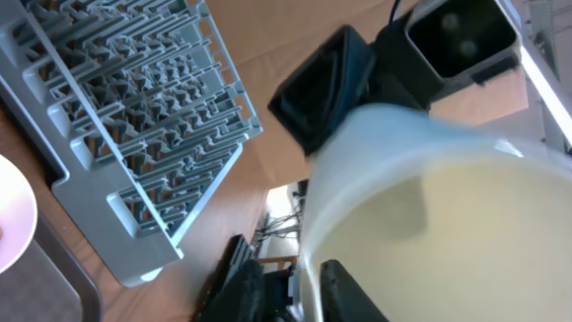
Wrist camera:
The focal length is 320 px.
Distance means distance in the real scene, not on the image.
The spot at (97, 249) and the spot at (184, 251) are eighteen centimetres apart.
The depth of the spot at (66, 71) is thirty-two centimetres.
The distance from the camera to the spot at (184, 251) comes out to fifty-six centimetres.
